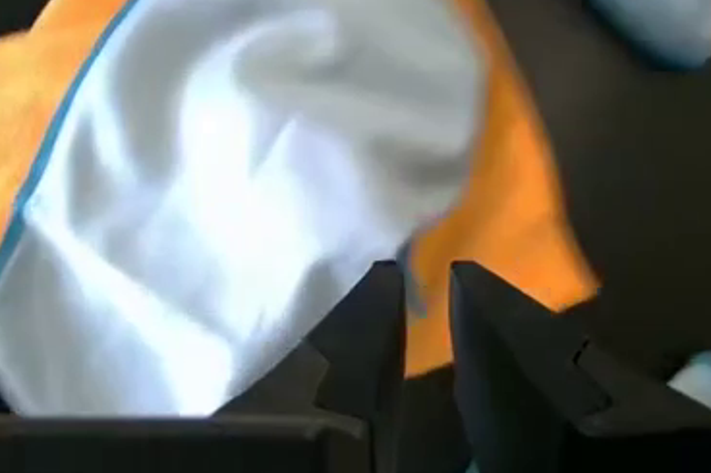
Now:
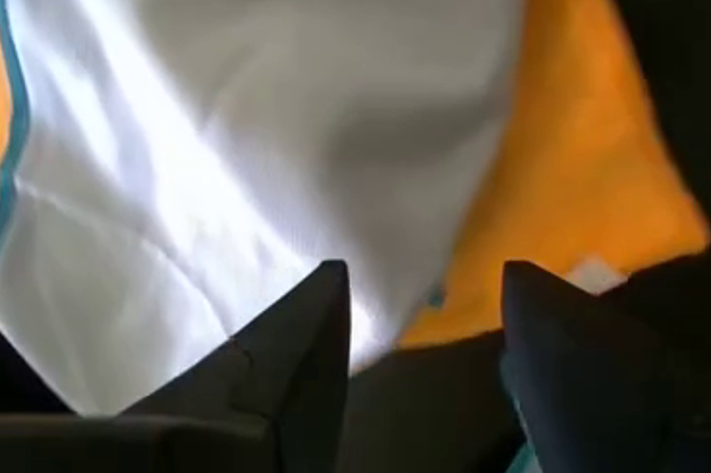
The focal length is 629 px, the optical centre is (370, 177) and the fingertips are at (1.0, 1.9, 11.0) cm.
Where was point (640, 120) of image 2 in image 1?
[554, 204]
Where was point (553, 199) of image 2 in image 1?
[497, 254]
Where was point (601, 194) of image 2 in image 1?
[529, 252]
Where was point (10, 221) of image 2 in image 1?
[14, 249]
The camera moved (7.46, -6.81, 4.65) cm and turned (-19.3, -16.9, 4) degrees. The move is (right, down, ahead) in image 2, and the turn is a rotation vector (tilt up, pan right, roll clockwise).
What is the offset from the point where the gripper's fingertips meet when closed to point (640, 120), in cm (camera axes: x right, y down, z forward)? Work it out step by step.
Match in image 1: (554, 204)
Lens distortion: small
With the camera's turn undone = (554, 204) rotated by (19.3, 16.9, -4) degrees = (794, -51)
Parallax in y = -51 − 120 = -171 px
Pixels from centre = -51 − 177 = -228 px
Depth = (focal length × move down − pixels from centre × move ahead) / parallax = (629 × (-6.81) − (-228) × 4.65) / (-171) = (-4283.49 − (-1060.2)) / (-171) = -3223.29 / (-171) = 18.8 cm
Right of the camera = (x − centre x) × depth / focal length = (640 − 370) × 18.8 / 629 = 8.1 cm
Down from the camera = (y − centre y) × depth / focal length = (120 − 177) × 18.8 / 629 = -1.7 cm
Offset = (right, down, depth) − fingertips = (8.1, -1.7, 18.8) − (1.0, 1.9, 11.0) = (7.1, -3.6, 7.8) cm
Is that point where the fingertips would close? no
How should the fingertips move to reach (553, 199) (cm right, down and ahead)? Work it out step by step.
Match in image 1: (497, 254)
Lens distortion: small
With the camera's turn undone = (497, 254) rotated by (19.3, 16.9, -4) degrees = (713, 17)
Parallax in y = 17 − 199 = -182 px
Pixels from centre = 17 − 177 = -160 px
Depth = (focal length × move down − pixels from centre × move ahead) / parallax = (629 × (-6.81) − (-160) × 4.65) / (-182) = (-4283.49 − (-744)) / (-182) = -3539.49 / (-182) = 19.4 cm
Right of the camera = (x − centre x) × depth / focal length = (553 − 370) × 19.4 / 629 = 5.6 cm
Down from the camera = (y − centre y) × depth / focal length = (199 − 177) × 19.4 / 629 = 0.7 cm
Offset = (right, down, depth) − fingertips = (5.6, 0.7, 19.4) − (1.0, 1.9, 11.0) = (4.6, -1.2, 8.4) cm
Is that point where the fingertips would close? no
